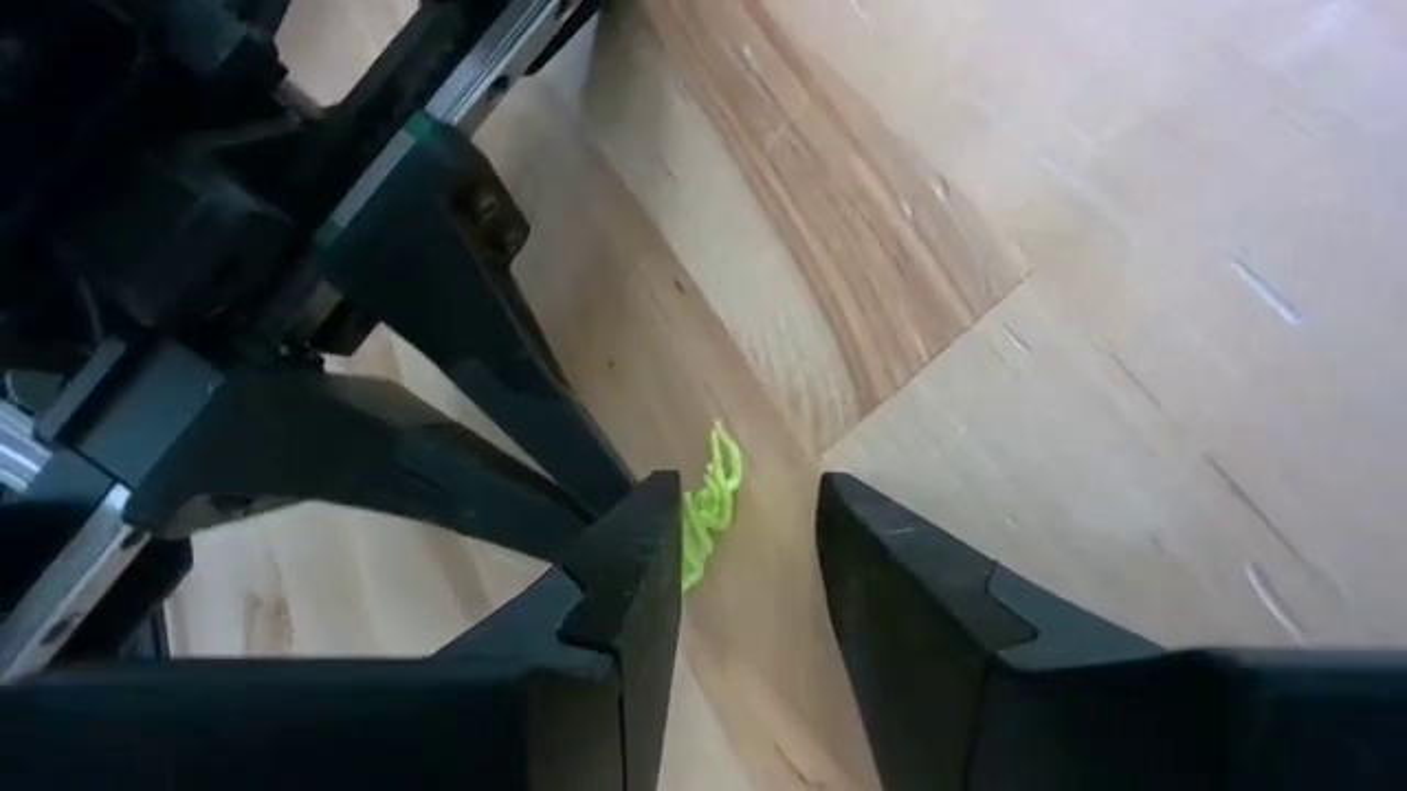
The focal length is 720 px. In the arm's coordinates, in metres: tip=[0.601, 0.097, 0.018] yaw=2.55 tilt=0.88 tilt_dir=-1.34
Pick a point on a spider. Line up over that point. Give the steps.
Spider: pixel (713, 510)
Spot straight below the gripper: (800, 518)
Gap right in the image ≈ -0.017 m
Gap up in the image ≈ 0.002 m
Image right, in the arm's axes = (cos(yaw), sin(yaw)) = (cos(2.55), sin(2.55)) = (-0.830, 0.558)
Image up, in the arm's axes = (-sin(yaw), cos(yaw)) = (-0.558, -0.830)
Move = gap right · image right + gap up · image up = -0.017 · (-0.830, 0.558) + 0.002 · (-0.558, -0.830) = (0.013, -0.011) m
Target = tip + move = (0.601, 0.097) + (0.013, -0.011) = (0.614, 0.086) m
Length of the move = √(0.013² + (-0.011)²) = 0.017 m
Lined up before the move (within 0.02 m)? 0.017 < 0.02, so yes
